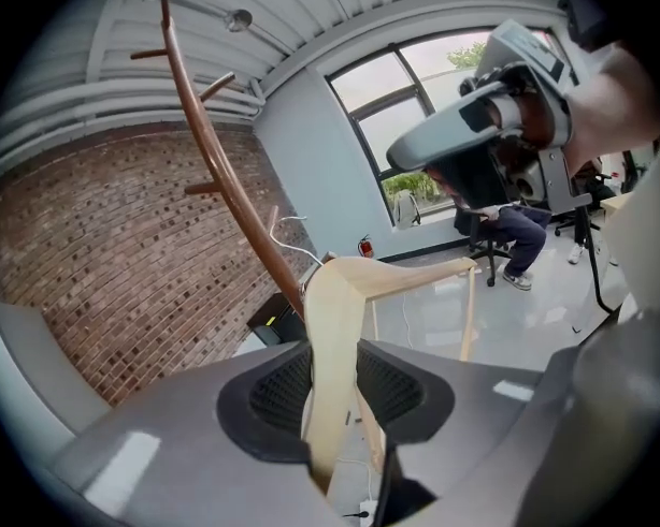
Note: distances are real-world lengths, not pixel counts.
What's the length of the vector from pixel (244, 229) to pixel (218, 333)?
~1275 mm
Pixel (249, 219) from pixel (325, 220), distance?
~1975 mm
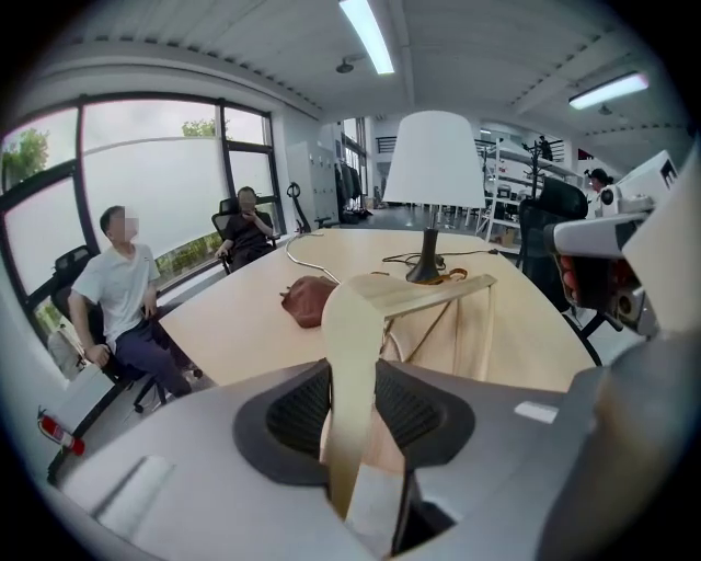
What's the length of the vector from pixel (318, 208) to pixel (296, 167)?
~754 mm
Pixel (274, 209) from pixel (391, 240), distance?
~2589 mm
